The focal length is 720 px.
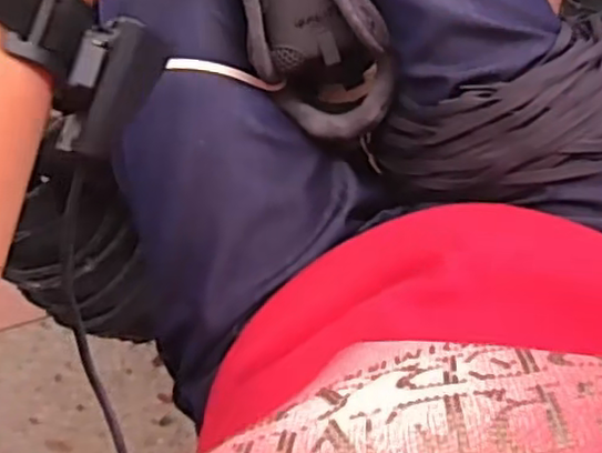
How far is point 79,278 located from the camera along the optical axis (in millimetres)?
666

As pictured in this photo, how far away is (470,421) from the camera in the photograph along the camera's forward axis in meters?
0.196

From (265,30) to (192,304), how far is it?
181 mm

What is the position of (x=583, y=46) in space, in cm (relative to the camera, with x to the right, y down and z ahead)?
(18.3, -11.6, 43.1)

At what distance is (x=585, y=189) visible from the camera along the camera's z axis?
43.1cm

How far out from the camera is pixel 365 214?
19.58 inches

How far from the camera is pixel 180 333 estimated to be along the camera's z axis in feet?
1.660

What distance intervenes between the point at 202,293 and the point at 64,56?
0.654ft

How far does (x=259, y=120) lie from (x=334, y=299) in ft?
0.487

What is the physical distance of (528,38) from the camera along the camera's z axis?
1.384 ft

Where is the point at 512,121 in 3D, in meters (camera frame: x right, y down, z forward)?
(0.130, -0.064, 0.421)

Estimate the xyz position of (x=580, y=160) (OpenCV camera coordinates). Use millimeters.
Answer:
(175, -40, 426)

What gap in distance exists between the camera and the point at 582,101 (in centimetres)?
42.1

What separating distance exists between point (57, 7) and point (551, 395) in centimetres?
24.2

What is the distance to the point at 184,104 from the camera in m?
0.457

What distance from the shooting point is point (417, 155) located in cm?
45.7
